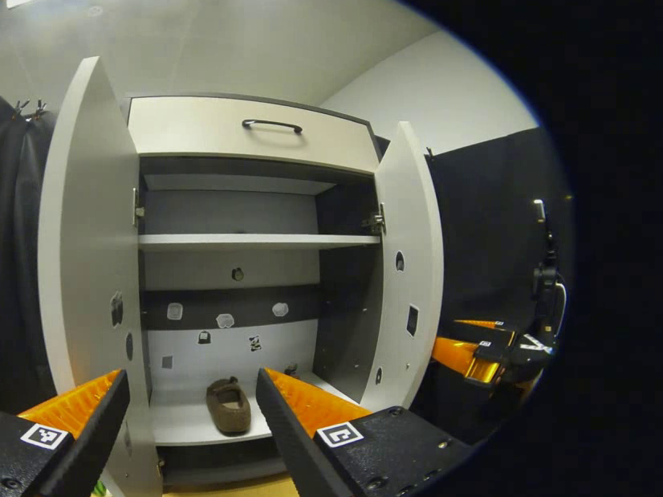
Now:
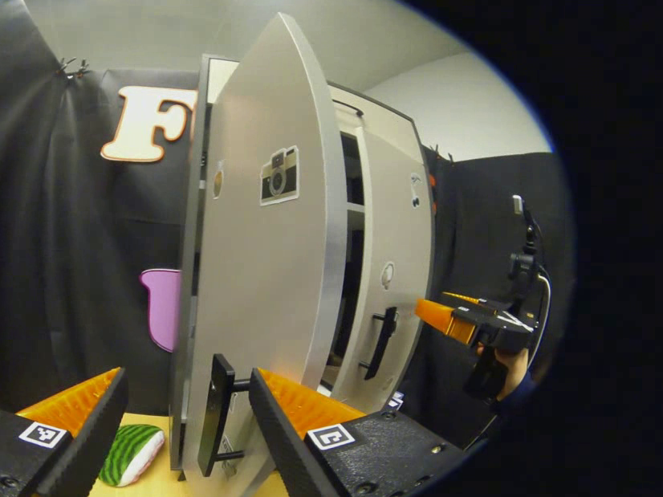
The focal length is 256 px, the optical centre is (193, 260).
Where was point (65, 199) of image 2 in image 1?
[34, 245]
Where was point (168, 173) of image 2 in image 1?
hidden
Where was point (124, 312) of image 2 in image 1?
hidden
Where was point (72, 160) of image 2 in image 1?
[37, 206]
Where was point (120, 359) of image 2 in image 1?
hidden
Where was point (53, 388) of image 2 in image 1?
hidden
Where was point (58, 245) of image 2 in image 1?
[33, 289]
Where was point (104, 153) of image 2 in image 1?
hidden
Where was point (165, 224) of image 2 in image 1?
hidden
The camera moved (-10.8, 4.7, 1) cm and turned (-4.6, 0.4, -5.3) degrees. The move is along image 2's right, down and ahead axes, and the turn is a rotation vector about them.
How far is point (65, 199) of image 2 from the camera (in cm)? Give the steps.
Same point in image 1: (34, 245)
Lens distortion: too large to triangulate
Depth ~ 62.1 cm
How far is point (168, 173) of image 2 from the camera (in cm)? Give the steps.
Same point in image 1: hidden, so can't triangulate
Depth ~ 63.8 cm
